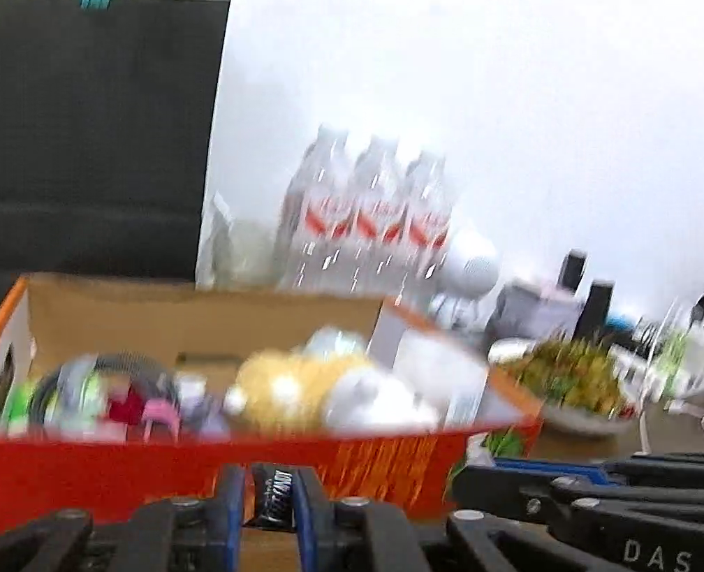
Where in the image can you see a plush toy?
(309,389)

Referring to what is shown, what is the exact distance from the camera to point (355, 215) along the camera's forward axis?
57.2cm

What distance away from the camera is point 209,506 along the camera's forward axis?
0.322 ft

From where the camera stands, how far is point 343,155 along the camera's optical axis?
1.860 ft

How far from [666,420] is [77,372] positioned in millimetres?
628

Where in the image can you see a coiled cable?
[105,363]

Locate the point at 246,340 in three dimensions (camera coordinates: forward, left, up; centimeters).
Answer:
(45.3, 9.3, -4.8)

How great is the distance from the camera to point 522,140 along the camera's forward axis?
694 mm

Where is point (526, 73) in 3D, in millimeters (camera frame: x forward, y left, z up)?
(668, -252, 301)

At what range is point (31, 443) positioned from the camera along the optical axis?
0.178 metres

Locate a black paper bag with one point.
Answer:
[77,147]

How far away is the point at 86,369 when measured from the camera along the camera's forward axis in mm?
274

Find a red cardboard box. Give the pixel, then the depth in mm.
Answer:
(105, 476), 197 mm

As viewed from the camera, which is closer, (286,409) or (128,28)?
(286,409)

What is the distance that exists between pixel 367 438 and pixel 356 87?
458 millimetres

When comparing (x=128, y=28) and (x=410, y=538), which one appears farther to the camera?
(x=128, y=28)

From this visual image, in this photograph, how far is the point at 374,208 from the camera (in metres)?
0.575

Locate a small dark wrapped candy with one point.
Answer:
[274, 496]

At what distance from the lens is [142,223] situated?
1.400 ft

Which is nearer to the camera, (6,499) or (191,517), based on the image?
(191,517)

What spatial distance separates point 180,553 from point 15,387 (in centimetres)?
29.0

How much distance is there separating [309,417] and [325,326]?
0.165 meters
